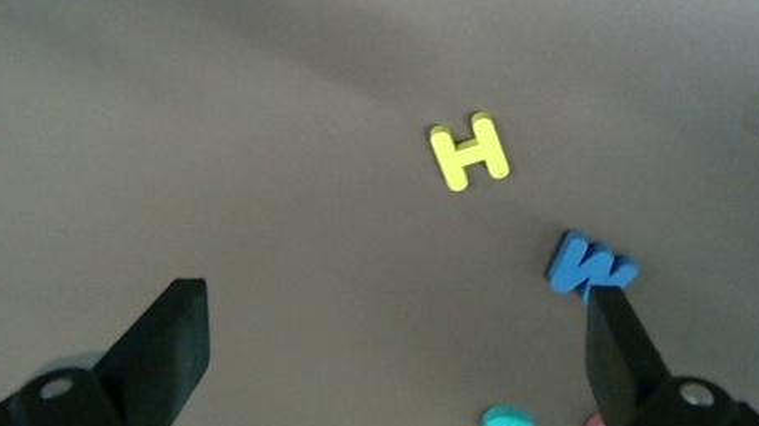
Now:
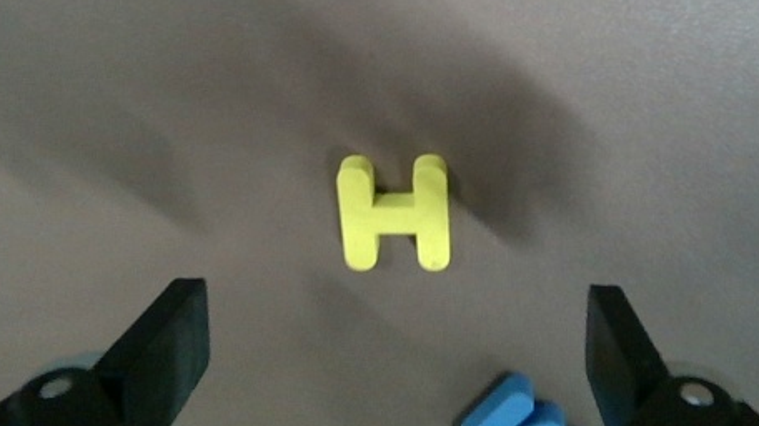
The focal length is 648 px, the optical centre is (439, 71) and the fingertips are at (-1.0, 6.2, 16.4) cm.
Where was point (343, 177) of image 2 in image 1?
[435, 138]
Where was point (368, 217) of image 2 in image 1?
[455, 157]
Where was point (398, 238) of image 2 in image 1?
[475, 165]
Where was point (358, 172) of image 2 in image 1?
[443, 134]
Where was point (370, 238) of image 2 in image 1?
[459, 170]
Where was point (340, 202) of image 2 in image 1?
[437, 153]
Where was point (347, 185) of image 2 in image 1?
[438, 142]
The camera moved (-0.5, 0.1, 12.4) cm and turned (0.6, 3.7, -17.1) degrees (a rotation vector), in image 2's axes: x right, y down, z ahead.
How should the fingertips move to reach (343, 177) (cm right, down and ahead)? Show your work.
Match in image 1: (435, 138)
Lens distortion: small
Without the rotation = (435, 138) rotated by (-0.6, -3.7, 17.1) degrees = (373, 135)
Disparity in y = 135 - 177 = -42 px
Pixels from centre = 135 - 71 = 64 px
Depth = (focal length * move down - pixels from centre * move ahead) / disparity = (648 * 0.1 - 64 * 12.4) / (-42) = (64.8 - 793.6) / (-42) = -728.8 / (-42) = 17.4 cm
Right of the camera = (x - centre x) * depth / focal length = (343 - 439) * 17.4 / 648 = -2.6 cm
Down from the camera = (y - centre y) * depth / focal length = (177 - 71) * 17.4 / 648 = 2.8 cm
Offset = (right, down, depth) - fingertips = (-2.6, 2.8, 17.4) - (-1.0, 6.2, 16.4) = (-1.6, -3.4, 1.0) cm
Between the fingers? no
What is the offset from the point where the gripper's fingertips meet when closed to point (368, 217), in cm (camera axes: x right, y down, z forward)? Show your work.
Match in image 1: (455, 157)
Lens distortion: small
Without the rotation = (455, 157) rotated by (-0.6, -3.7, 17.1) degrees = (387, 159)
Disparity in y = 159 - 217 = -58 px
Pixels from centre = 159 - 71 = 88 px
Depth = (focal length * move down - pixels from centre * move ahead) / disparity = (648 * 0.1 - 88 * 12.4) / (-58) = (64.8 - 1091.2) / (-58) = -1026.4 / (-58) = 17.7 cm
Right of the camera = (x - centre x) * depth / focal length = (368 - 439) * 17.7 / 648 = -1.9 cm
Down from the camera = (y - centre y) * depth / focal length = (217 - 71) * 17.7 / 648 = 4.0 cm
Offset = (right, down, depth) - fingertips = (-1.9, 4.0, 17.7) - (-1.0, 6.2, 16.4) = (-0.9, -2.2, 1.3) cm
Between the fingers? no
